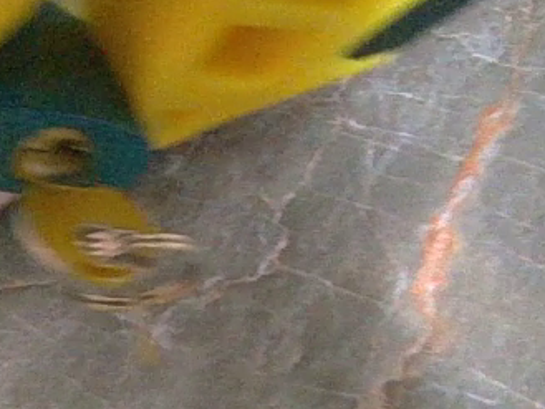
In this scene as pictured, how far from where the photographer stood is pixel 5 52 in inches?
2.40

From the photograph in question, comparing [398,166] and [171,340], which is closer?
[171,340]

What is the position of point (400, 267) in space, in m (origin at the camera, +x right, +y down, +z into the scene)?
(0.024, 0.012, 0.130)

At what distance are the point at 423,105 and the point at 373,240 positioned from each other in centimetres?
3.7

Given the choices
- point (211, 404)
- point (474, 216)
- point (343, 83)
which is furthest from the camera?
point (343, 83)

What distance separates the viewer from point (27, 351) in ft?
0.393

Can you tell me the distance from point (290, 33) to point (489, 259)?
82 millimetres

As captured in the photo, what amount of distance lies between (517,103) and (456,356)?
6.1 centimetres

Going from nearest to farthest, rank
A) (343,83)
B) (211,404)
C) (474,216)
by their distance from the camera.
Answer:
(211,404) → (474,216) → (343,83)

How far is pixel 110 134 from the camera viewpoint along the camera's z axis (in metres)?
0.069

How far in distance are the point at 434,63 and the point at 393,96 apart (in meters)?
0.014

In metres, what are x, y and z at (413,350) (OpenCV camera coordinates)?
(0.025, 0.026, 0.121)

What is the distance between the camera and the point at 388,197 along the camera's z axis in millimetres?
139

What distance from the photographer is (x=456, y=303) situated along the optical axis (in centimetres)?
12.6

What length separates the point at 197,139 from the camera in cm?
14.8

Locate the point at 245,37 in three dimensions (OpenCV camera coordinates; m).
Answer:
(-0.003, -0.016, 0.064)

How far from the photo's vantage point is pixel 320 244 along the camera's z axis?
0.133 meters

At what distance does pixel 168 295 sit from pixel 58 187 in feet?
0.186

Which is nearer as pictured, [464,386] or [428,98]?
[464,386]

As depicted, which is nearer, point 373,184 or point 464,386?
point 464,386

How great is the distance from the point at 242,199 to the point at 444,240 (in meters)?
0.041

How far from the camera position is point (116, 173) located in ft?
0.248

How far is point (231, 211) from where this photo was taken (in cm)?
13.8
